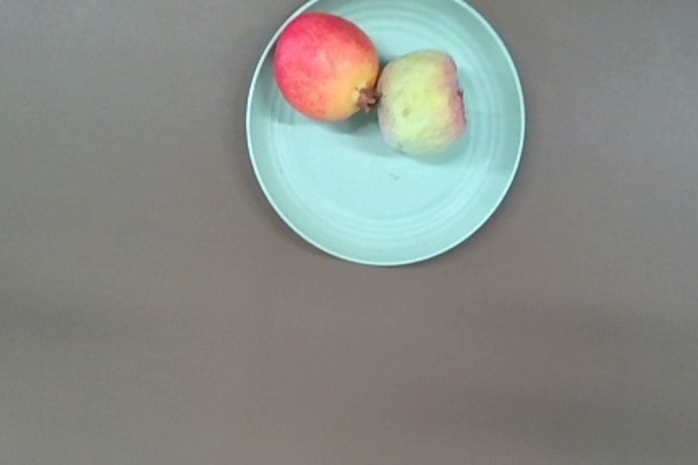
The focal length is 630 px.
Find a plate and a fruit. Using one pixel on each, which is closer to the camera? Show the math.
Plate: pixel (368, 203), depth ~ 53.8 cm
Fruit: pixel (326, 57), depth ~ 45.7 cm
Compare the depths: 45.7 < 53.8
Answer: fruit
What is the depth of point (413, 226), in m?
0.540
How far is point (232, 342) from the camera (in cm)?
57.6
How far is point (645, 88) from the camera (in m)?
0.516
